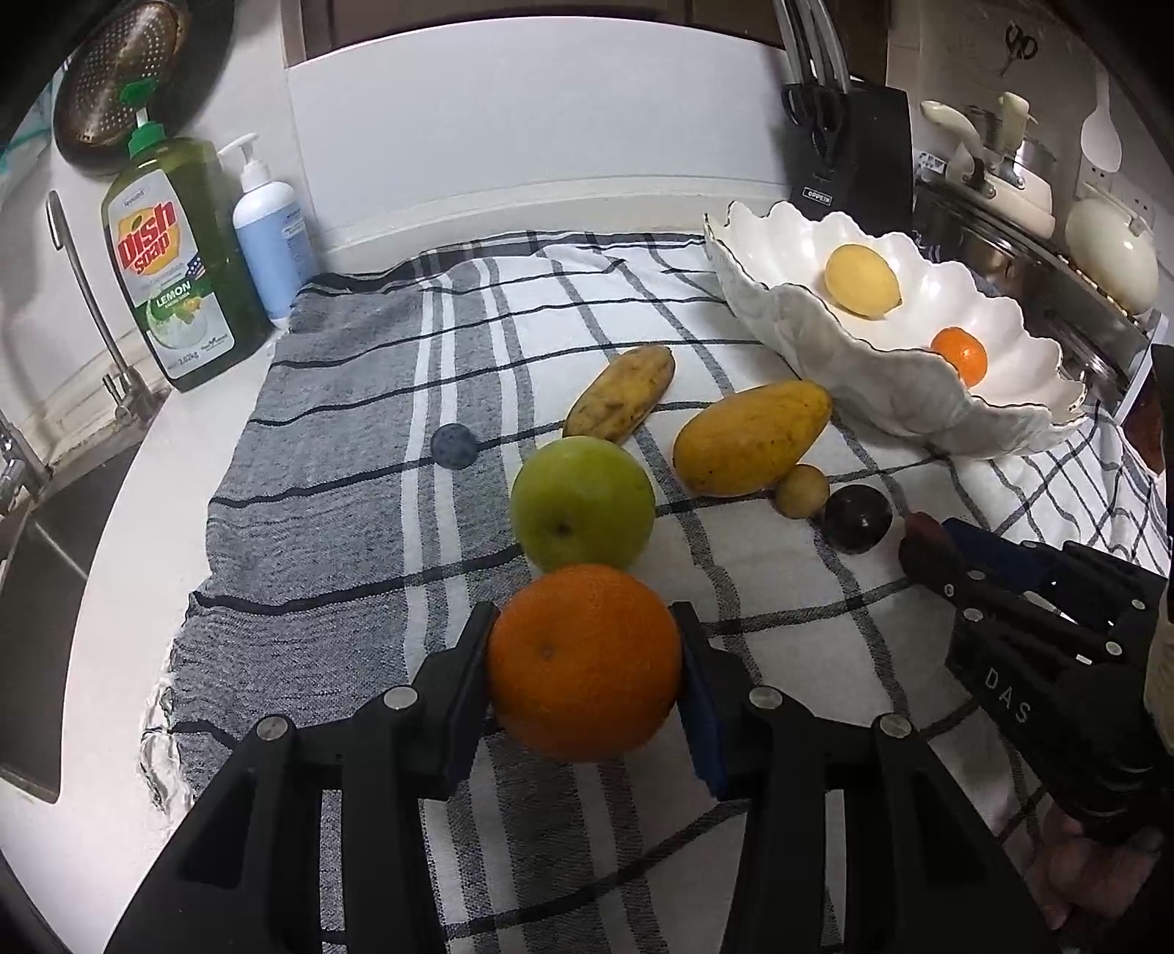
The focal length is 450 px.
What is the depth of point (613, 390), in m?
0.192
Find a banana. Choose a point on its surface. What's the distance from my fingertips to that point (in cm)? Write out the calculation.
Where the fingertips would meet: at (580, 616), depth: about 13.1 cm
Banana: at (622, 393), depth: about 19.2 cm
Forward = object depth - fingertip depth = 19.2 - 13.1 = 6.1 cm
Right of the fingertips: about 1.8 cm
Down from the fingertips: about -8.1 cm
Distance = sqrt(forward^2 + right^2 + down^2) = sqrt(6.1^2 + 1.8^2 + (-8.1)^2) = 10.3 cm
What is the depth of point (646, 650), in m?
0.090
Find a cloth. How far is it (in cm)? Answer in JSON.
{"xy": [331, 514], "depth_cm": 18.3}
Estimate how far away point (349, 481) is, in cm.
19.7
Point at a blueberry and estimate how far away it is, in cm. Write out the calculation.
Position in the image: (453, 446)
Edge pixels: (431, 435), (477, 458)
Span in the image = sqrt((477 - 431)^2 + (458 - 435)^2) = 51 px
Real span: about 2.3 cm
Distance = focal length * real span / span in the image = 450 * 2.3 / 51 = 20.3 cm
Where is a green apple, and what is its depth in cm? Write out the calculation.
Position in the image: (582, 505)
Edge pixels: (509, 505), (655, 501)
Span in the image = sqrt((655 - 509)^2 + (505 - 501)^2) = 146 px
Real span: about 4.7 cm
Distance = focal length * real span / span in the image = 450 * 4.7 / 146 = 14.5 cm
